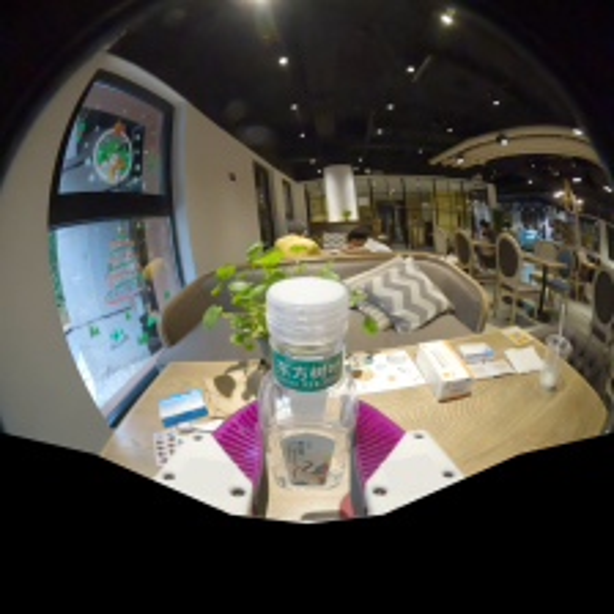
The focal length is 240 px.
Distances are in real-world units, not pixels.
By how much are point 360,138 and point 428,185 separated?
230.6 centimetres

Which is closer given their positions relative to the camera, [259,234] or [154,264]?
[154,264]

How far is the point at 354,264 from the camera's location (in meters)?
1.469

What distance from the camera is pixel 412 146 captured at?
3852 mm

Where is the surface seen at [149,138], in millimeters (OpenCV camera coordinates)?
(-1134, -1203, 1072)

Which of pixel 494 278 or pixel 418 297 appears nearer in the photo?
pixel 418 297

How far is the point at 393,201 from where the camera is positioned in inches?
204.53

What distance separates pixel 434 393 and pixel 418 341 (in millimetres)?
677

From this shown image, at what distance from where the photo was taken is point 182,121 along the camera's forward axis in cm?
127.9

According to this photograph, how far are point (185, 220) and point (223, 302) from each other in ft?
2.376

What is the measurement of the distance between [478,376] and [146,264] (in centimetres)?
170.0

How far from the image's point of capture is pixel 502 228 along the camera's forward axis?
414.8 cm

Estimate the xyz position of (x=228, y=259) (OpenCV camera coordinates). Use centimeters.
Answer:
(-79.9, -48.0, 232.0)

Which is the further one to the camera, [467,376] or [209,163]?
[209,163]

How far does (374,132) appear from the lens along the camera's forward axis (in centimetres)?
335.5

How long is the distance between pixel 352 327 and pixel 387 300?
0.239m

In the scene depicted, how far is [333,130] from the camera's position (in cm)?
352.4

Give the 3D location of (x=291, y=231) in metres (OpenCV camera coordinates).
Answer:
(-0.160, -0.769, 2.391)

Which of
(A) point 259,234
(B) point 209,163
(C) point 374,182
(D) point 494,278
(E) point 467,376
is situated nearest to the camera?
(E) point 467,376

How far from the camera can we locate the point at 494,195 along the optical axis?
13.618 feet

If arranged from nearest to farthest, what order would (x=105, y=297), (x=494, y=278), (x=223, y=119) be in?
(x=105, y=297) → (x=223, y=119) → (x=494, y=278)

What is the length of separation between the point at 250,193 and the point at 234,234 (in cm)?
100.6

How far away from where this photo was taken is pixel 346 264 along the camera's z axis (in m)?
1.476
